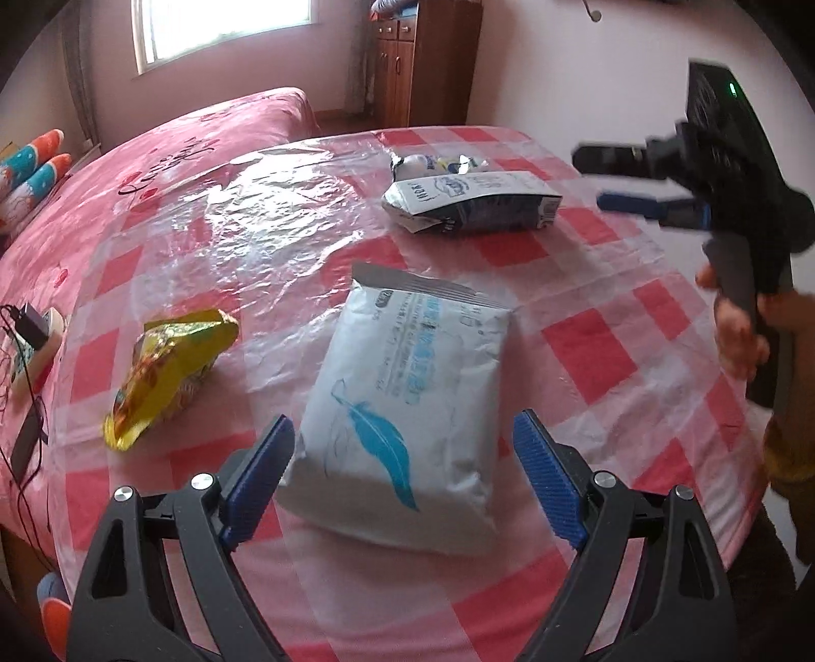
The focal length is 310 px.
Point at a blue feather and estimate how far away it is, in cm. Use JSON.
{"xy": [384, 444], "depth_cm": 11.4}
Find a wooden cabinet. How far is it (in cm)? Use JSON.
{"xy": [412, 66], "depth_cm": 103.1}
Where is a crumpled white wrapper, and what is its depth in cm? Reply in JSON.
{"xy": [433, 164], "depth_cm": 25.3}
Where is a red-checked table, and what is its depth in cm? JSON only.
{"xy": [601, 347], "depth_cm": 17.4}
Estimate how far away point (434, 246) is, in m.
0.218
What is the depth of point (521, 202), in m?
0.217
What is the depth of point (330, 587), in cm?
9.7
